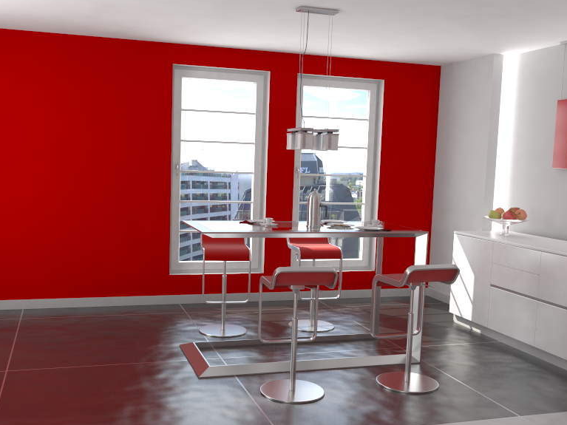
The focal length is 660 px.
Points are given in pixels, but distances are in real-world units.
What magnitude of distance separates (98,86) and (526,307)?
4.31 m

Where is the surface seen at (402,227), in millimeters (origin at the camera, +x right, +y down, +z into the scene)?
(931, 117, 5157)

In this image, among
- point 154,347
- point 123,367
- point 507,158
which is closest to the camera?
point 123,367

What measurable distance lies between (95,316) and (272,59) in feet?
10.2

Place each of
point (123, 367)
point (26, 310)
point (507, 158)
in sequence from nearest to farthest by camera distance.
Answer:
point (123, 367)
point (26, 310)
point (507, 158)

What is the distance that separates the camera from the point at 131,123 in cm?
638

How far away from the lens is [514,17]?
16.2ft

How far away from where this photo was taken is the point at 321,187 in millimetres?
7198

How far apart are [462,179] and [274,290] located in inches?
91.0

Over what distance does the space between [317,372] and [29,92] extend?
3721mm

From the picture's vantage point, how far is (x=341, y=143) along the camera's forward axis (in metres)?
7.23

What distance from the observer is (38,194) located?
20.2 feet

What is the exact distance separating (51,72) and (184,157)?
1.50m

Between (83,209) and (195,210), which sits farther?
(195,210)

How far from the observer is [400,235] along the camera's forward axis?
15.9 ft

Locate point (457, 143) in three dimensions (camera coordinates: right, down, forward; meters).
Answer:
(1.85, -0.74, 7.08)

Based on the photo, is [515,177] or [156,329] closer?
[156,329]

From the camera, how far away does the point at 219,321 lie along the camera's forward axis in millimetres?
6010

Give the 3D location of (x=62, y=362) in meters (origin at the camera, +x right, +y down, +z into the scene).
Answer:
(-1.58, 1.07, 4.63)

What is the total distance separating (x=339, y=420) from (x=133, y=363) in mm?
1675

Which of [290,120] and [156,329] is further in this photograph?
[290,120]

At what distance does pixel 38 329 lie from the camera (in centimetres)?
549

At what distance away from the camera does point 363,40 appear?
602 cm
